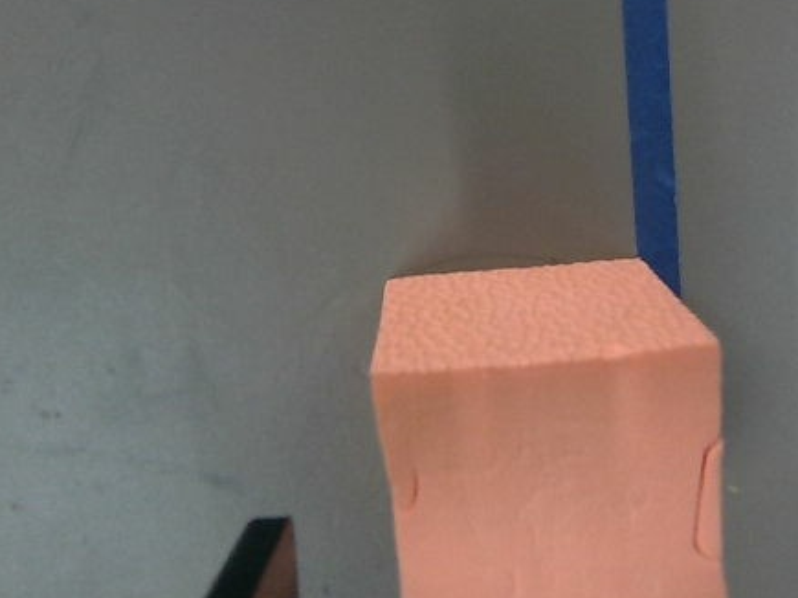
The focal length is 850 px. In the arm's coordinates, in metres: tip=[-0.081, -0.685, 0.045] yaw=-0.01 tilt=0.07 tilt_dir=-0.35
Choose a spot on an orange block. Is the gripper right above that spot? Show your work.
Orange block: at (545, 397)
Where the gripper would land: (549, 531)
Gap right in the image: about -0.002 m
Gap up in the image: about 0.031 m
Image right, in the arm's axes = (cos(yaw), sin(yaw)) = (cos(-0.01), sin(-0.01)) = (1.000, -0.010)
Image up, in the arm's axes = (-sin(yaw), cos(yaw)) = (0.010, 1.000)
Move = gap right * image right + gap up * image up = -0.002 * (1.000, -0.010) + 0.031 * (0.010, 1.000) = (-0.002, 0.031) m
New position = tip + move = (-0.081, -0.685) + (-0.002, 0.031) = (-0.083, -0.654) m
Distance to move = sqrt((-0.002)^2 + 0.031^2) = 0.031 m
Lined up (within 0.02 m)? 0.031 >= 0.02, so no
